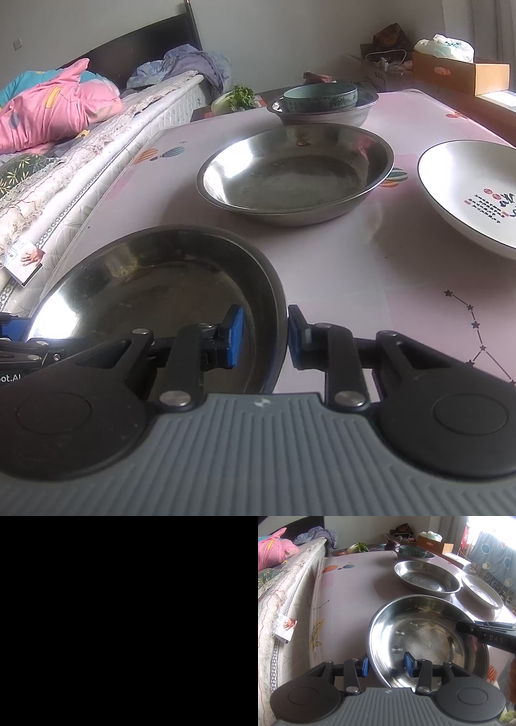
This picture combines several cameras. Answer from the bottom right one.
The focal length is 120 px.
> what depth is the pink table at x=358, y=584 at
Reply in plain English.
About 30.1 centimeters from the camera.
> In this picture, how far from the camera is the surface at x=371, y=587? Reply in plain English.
Roughly 29.1 centimeters.
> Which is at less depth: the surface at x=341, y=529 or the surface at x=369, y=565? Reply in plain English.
The surface at x=369, y=565, I think.
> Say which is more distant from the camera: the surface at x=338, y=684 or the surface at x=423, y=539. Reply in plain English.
The more distant is the surface at x=423, y=539.
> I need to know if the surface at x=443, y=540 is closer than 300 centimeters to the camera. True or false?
true
